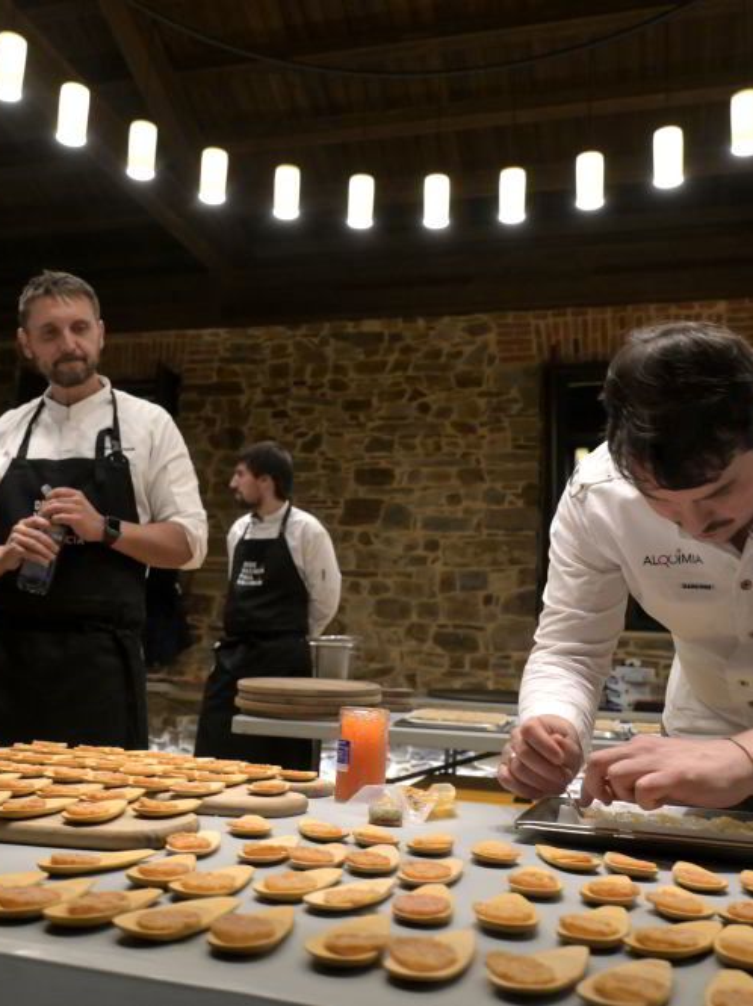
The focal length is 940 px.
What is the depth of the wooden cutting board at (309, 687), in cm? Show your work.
Edge pixels: (236, 685), (381, 691)
True span ≈ 39.6 cm
Span in the image = √((381 - 236)² + (691 - 685)²) = 145 px
Depth = focal length · true span / span in the image = 940 · 39.6 / 145 = 256.7 cm
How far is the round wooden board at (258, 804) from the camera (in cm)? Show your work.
Edge pixels: (200, 801), (309, 804)
True span ≈ 12.7 cm
Span in the image = √((309 - 200)² + (804 - 801)²) = 109 px
Depth = focal length · true span / span in the image = 940 · 12.7 / 109 = 109.5 cm
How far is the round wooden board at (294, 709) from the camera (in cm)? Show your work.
Edge pixels: (236, 706), (339, 713)
True span ≈ 28.2 cm
Span in the image = √((339 - 236)² + (713 - 706)²) = 103 px
Depth = focal length · true span / span in the image = 940 · 28.2 / 103 = 257.4 cm
